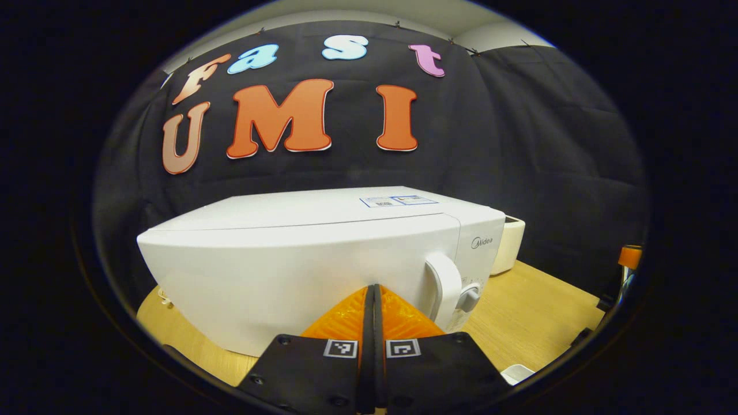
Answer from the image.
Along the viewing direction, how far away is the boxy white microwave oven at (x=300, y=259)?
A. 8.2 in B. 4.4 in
B
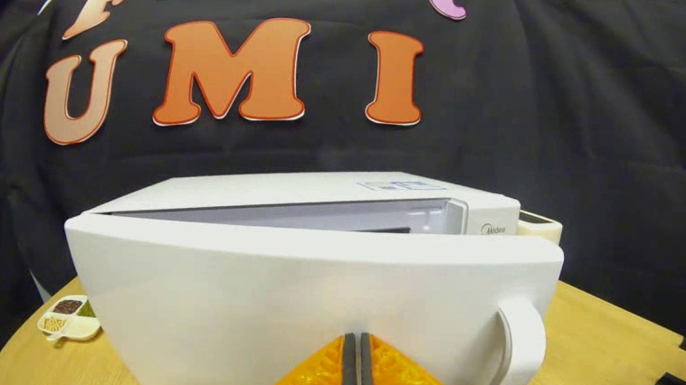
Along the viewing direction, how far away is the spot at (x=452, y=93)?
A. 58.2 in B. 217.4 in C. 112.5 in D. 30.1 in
D
